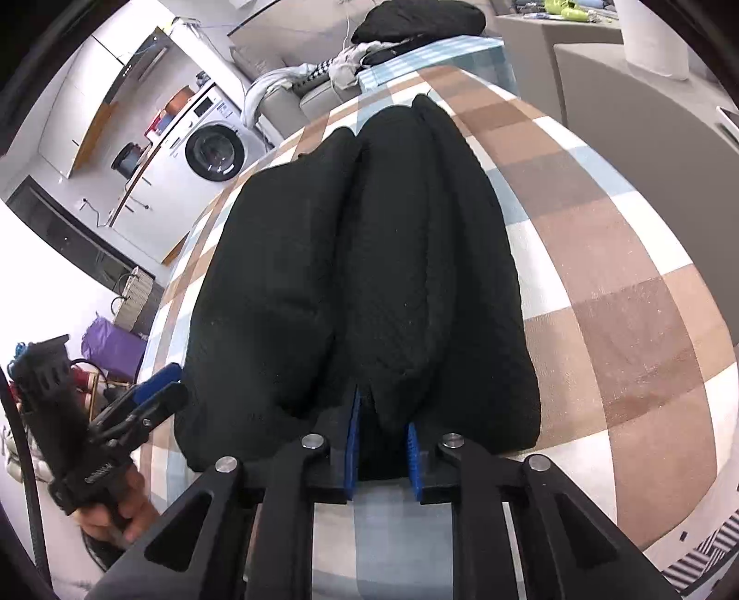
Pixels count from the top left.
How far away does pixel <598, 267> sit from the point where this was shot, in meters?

0.124 m

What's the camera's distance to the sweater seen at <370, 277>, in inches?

6.0 in

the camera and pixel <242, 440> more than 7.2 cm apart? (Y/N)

Y

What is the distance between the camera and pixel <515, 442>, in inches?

4.2 in

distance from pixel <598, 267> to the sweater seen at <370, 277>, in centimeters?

13.1 cm

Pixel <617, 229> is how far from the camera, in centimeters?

12.5 cm

